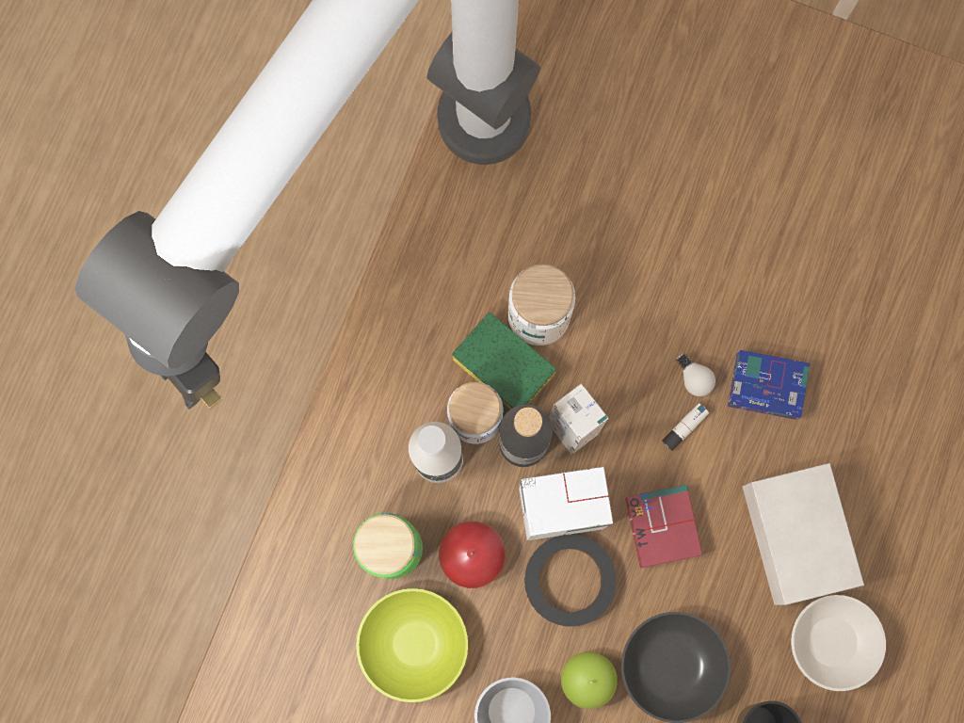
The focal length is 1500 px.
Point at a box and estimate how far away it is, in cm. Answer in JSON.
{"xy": [565, 504], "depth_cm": 168.0}
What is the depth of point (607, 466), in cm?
184.2
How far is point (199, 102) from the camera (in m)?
2.659
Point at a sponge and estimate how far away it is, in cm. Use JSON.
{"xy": [504, 362], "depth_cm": 182.3}
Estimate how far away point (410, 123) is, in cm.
265.0
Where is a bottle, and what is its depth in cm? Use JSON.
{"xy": [524, 435], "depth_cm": 162.4}
